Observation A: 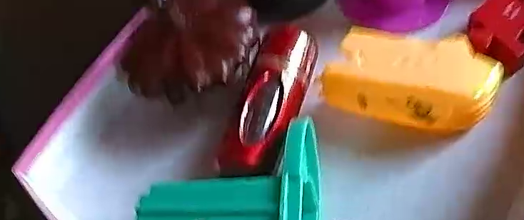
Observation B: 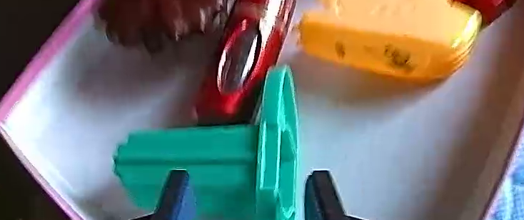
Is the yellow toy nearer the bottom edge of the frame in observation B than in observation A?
no
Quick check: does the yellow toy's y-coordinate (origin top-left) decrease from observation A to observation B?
yes
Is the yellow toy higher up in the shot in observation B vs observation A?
yes
